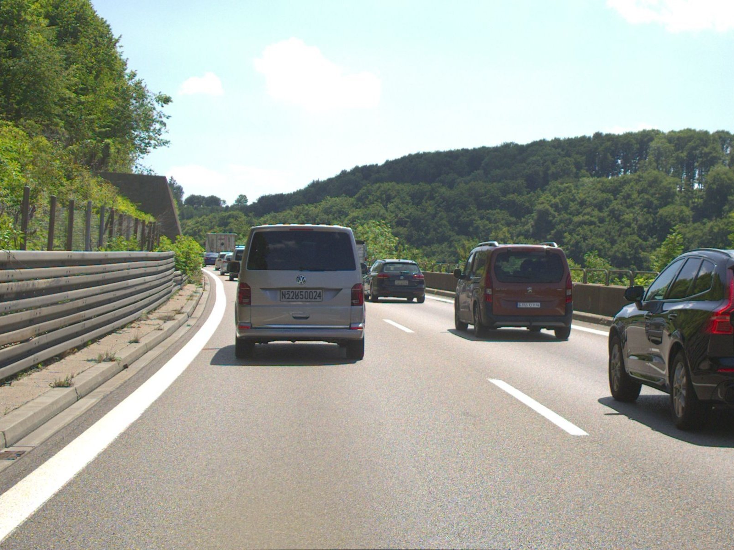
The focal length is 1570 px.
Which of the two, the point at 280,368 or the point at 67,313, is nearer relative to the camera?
the point at 67,313

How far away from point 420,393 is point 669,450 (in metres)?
5.22

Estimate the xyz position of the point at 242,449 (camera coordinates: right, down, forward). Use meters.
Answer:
(-0.97, 1.36, 12.30)

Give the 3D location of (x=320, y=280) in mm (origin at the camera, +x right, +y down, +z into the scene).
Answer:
(-626, 80, 21374)

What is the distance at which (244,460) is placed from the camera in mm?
11552

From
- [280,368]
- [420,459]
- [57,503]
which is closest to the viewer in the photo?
[57,503]

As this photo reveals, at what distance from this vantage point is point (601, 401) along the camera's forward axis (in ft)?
55.4

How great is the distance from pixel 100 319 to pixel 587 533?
15.4 metres

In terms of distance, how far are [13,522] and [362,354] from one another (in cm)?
1331

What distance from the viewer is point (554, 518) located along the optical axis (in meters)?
9.26

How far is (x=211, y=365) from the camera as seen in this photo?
21.1 meters

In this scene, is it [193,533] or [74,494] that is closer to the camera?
[193,533]

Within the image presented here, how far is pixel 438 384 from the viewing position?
1859 centimetres

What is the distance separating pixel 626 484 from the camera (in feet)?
34.6

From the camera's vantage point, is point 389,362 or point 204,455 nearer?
point 204,455

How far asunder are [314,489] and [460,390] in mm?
7845

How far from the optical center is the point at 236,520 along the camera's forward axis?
9.12m

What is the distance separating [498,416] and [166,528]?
22.0ft

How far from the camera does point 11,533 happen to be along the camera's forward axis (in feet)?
28.0

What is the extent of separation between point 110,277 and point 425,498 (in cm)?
1396

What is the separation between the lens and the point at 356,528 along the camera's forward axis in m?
8.83

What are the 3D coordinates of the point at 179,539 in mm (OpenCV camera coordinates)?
(-995, 1395, 8348)

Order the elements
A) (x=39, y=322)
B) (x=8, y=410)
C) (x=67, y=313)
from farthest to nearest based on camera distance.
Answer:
(x=67, y=313), (x=39, y=322), (x=8, y=410)
